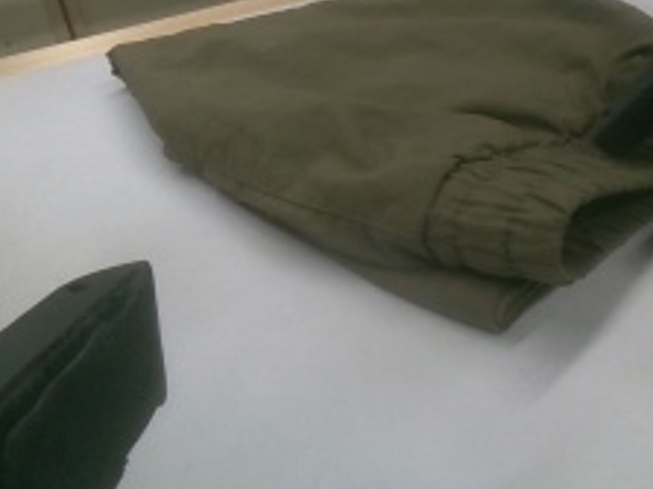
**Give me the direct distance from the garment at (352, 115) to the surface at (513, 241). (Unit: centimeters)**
Roughly 10.2 cm in a straight line.

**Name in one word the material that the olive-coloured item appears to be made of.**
Fabric

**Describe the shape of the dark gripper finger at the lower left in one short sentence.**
It is a chunky, angular wedge with a blunt, slanted tip.

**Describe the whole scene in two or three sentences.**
An olive-green garment with a gathered, elasticated edge lies on a pale, flat surface. Dark gripper fingers reach in from the lower left and the right edge. A strip of light wood-coloured edging and a brownish background show at the top left.

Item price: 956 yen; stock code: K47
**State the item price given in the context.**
956 yen

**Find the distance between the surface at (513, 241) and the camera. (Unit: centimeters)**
It's 18.5 cm away.

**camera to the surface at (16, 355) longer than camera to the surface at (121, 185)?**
no

